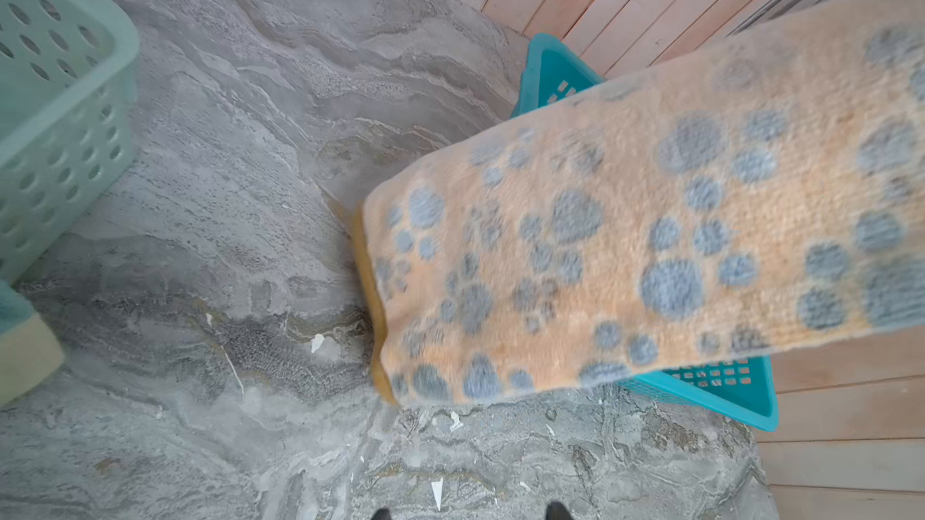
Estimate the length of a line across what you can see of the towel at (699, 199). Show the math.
Actual size ≈ 13.0 cm
Edges: (670, 61), (733, 358)
Size in the image = √((733 − 670)² + (358 − 61)²) = 304 px
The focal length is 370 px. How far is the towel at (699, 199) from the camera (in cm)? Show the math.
Depth = focal length × actual size / size in the image = 370 × 13.0 / 304 = 15.8 cm
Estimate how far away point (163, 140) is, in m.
0.23
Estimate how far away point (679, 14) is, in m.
0.55
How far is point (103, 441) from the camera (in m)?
0.19
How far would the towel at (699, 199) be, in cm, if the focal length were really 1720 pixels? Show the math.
Depth = focal length × actual size / size in the image = 1720 × 13.0 / 304 = 73.6 cm
